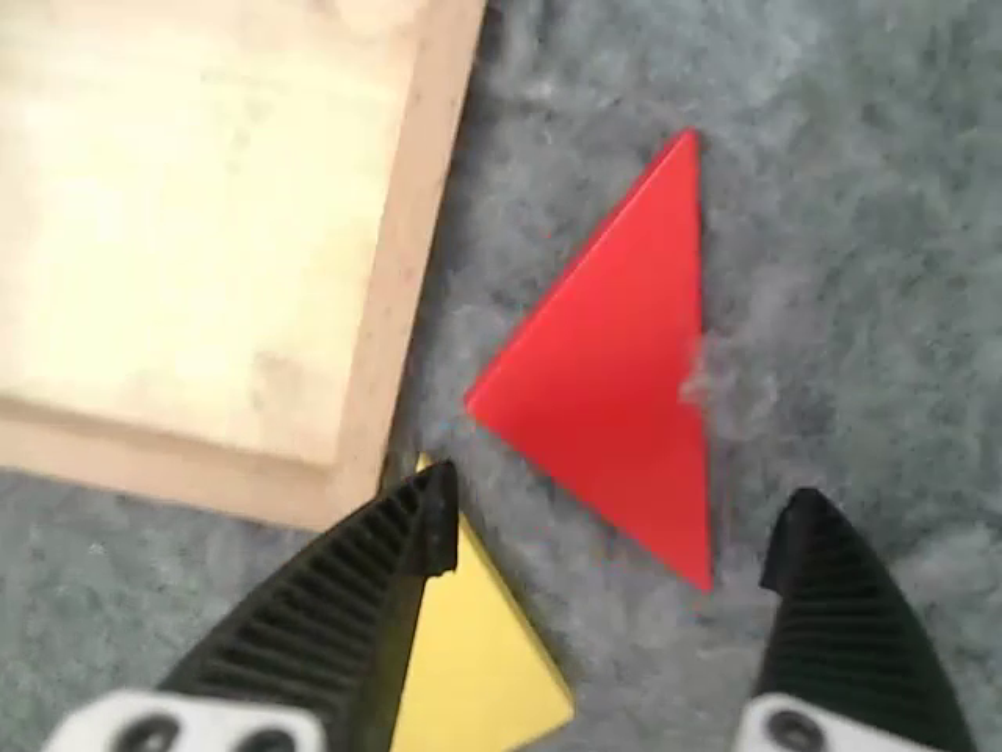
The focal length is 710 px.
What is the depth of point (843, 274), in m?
0.150
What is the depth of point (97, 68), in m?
0.134
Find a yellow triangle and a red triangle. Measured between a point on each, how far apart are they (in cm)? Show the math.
Yellow triangle: pixel (462, 660), depth ~ 16.2 cm
Red triangle: pixel (620, 376), depth ~ 14.9 cm
Offset in the image plane ~ 7.3 cm
Depth offset = 16.2 - 14.9 = 1.3 cm
Total distance = sqrt(offset in the image plane**2 + depth offset**2) = sqrt(7.3**2 + 1.3**2) = 7.4 cm
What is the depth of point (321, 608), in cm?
9.1
